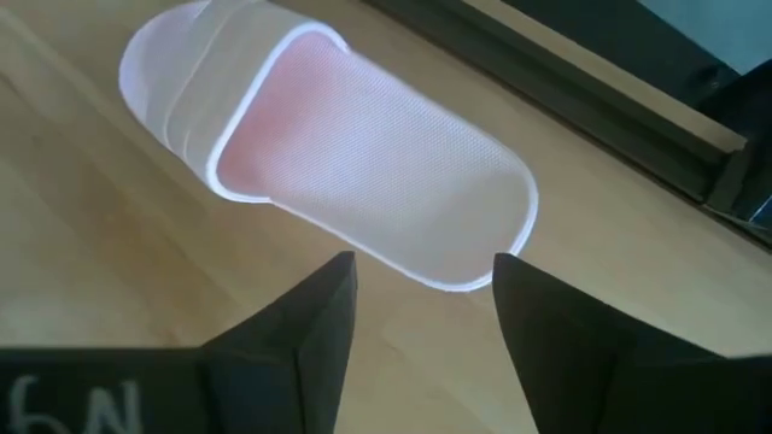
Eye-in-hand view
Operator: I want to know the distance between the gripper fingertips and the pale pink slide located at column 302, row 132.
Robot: approximately 127 mm
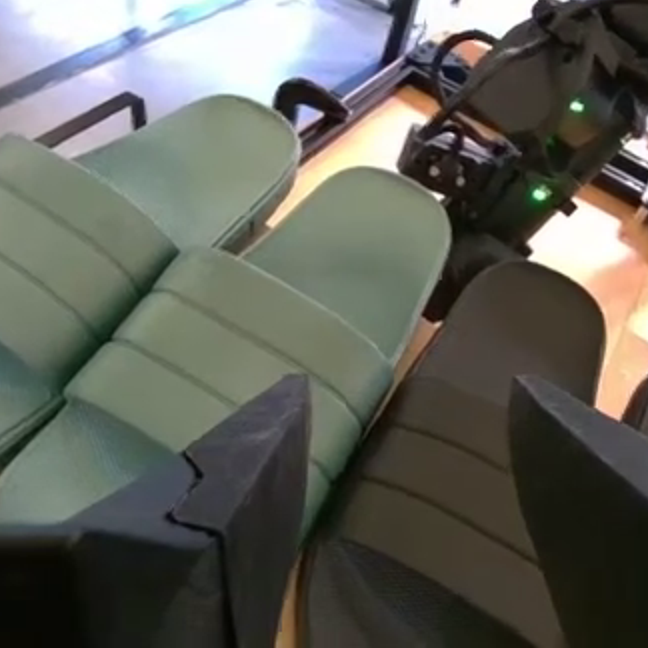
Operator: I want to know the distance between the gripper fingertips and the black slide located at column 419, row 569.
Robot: approximately 104 mm
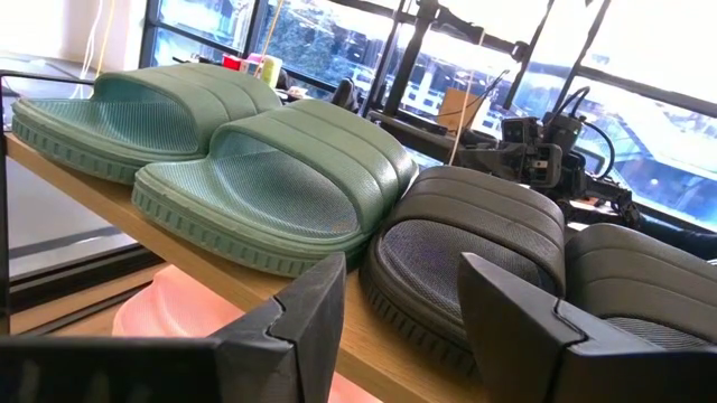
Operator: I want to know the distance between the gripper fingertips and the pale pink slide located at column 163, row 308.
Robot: approximately 266 mm
